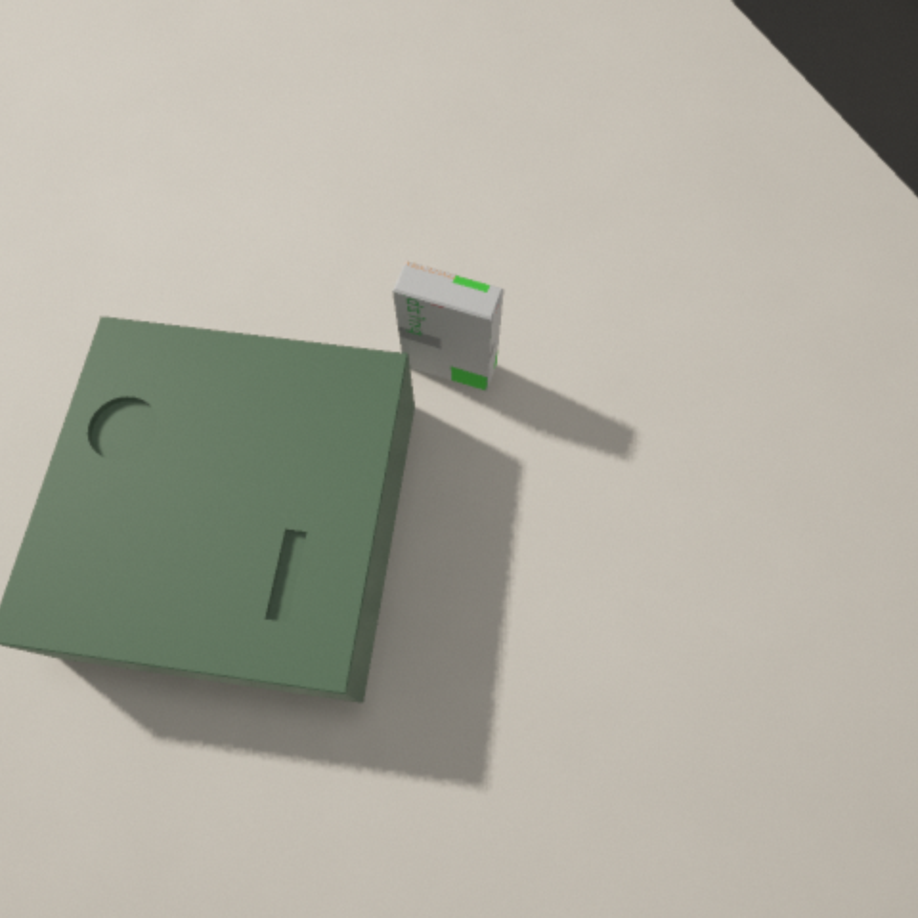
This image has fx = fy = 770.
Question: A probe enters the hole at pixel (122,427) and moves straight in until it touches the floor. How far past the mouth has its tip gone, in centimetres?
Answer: about 0.3 cm

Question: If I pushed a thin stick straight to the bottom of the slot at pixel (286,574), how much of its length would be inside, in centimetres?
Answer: about 0.3 cm

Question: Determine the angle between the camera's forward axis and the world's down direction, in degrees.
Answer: about 21°

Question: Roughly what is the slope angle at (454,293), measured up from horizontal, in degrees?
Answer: about 0°

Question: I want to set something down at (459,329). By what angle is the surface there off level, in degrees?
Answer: about 90°

